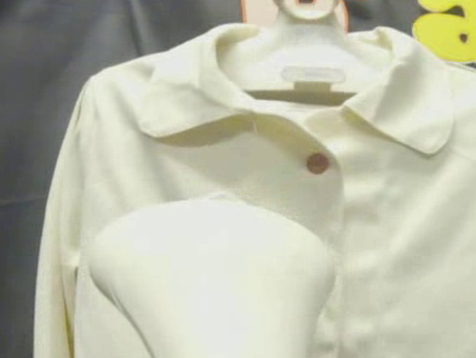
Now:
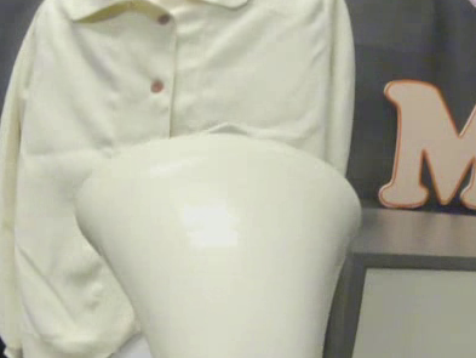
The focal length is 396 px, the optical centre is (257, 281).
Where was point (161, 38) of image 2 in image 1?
[317, 202]
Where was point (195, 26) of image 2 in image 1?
[371, 184]
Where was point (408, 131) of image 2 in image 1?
out of view
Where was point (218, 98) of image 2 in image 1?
[410, 322]
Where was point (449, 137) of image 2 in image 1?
out of view
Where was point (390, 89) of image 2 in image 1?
out of view
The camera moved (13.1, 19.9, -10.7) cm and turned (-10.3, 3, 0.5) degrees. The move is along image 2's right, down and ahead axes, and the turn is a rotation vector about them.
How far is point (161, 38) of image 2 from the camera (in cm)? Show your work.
In image 1: (317, 202)
Lens distortion: too large to triangulate
Depth: about 34.7 cm
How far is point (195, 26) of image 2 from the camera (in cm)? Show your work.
In image 1: (371, 184)
Lens distortion: too large to triangulate
Depth: about 34.3 cm
